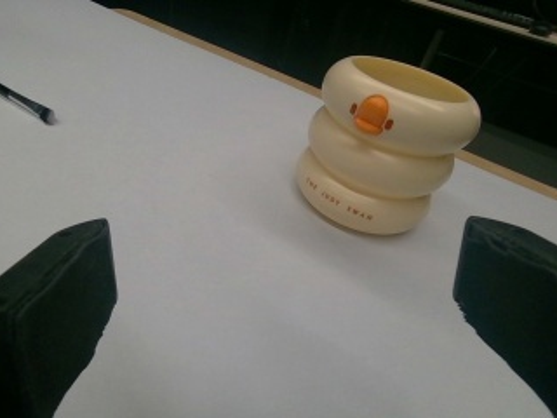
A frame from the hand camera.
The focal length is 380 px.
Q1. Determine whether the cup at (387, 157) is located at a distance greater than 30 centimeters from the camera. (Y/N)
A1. N

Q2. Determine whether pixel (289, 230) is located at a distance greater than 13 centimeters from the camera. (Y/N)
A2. Y

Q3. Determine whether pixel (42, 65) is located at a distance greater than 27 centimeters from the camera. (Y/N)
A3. Y

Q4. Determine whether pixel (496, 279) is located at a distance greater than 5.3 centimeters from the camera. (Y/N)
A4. Y

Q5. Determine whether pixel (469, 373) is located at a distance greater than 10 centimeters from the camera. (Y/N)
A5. Y

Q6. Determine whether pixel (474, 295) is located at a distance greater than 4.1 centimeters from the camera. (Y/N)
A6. Y

